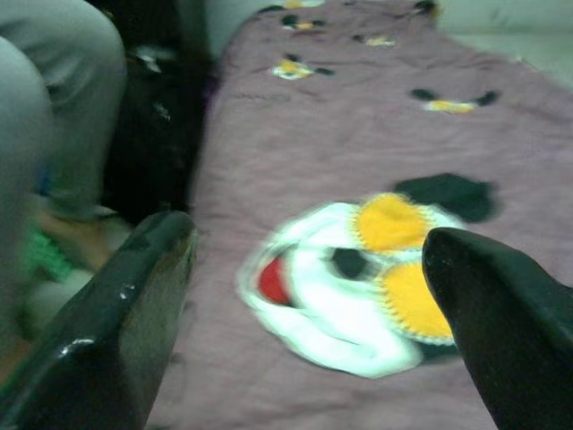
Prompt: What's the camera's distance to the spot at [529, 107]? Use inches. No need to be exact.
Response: 23

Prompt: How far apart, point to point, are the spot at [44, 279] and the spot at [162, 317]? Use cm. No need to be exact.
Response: 93

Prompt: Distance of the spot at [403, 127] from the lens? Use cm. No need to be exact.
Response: 52

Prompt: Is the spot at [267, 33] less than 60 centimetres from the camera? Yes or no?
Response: no

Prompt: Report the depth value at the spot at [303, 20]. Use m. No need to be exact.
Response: 1.10

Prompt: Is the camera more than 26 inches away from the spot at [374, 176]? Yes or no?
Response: no

